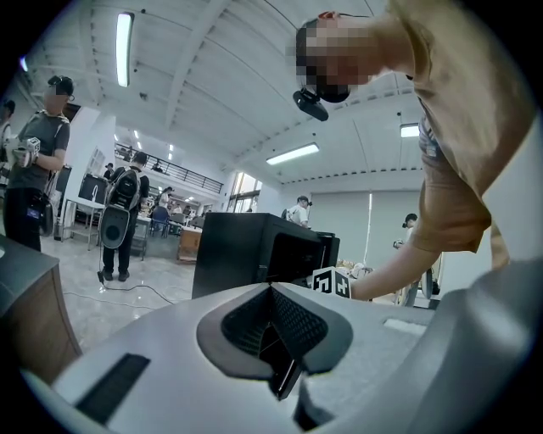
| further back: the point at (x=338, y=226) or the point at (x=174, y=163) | The point at (x=174, y=163) |
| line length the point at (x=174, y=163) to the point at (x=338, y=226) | 6.66 metres |
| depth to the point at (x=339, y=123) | 1.50 metres |
